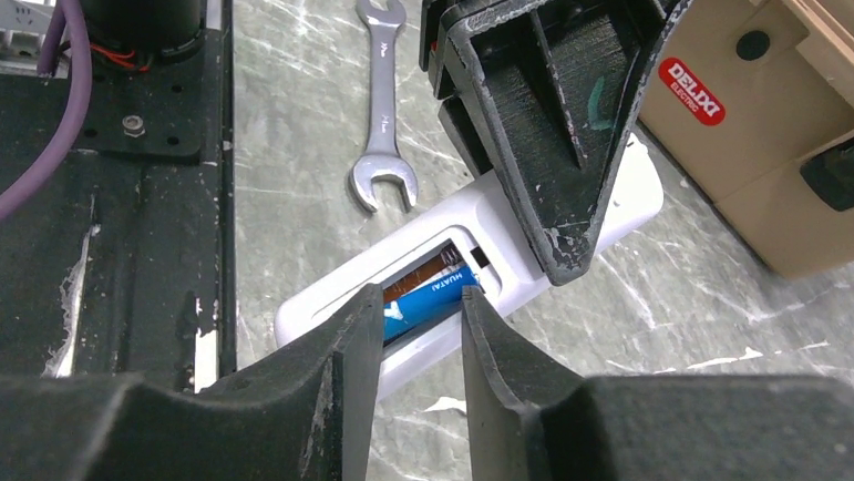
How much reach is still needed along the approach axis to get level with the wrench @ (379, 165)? Depth-wise, along the approach, the wrench @ (379, 165) lies in front of the fingers by 6.8in.
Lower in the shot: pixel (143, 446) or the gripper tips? Pixel (143, 446) is lower in the shot.
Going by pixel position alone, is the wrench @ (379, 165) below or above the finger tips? In the photo, the wrench @ (379, 165) is above the finger tips.
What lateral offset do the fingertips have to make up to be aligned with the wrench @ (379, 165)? The lateral shift required before the jaws line up with the wrench @ (379, 165) is 1.4in left.
